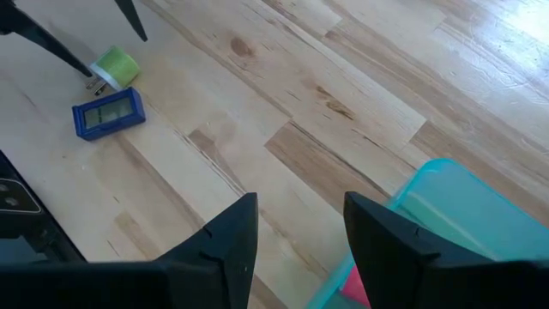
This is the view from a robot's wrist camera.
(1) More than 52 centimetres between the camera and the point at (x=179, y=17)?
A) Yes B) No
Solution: B) No
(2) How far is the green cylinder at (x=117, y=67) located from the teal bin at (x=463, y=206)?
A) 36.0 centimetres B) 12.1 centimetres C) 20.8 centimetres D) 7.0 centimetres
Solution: A) 36.0 centimetres
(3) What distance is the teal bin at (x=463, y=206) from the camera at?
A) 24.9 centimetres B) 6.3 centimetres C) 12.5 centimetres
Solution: A) 24.9 centimetres
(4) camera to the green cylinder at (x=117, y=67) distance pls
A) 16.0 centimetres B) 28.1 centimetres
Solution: B) 28.1 centimetres
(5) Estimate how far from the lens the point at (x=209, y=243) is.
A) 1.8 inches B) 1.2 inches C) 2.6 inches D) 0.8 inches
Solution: C) 2.6 inches
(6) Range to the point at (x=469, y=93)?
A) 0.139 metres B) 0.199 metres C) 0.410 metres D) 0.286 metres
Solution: D) 0.286 metres
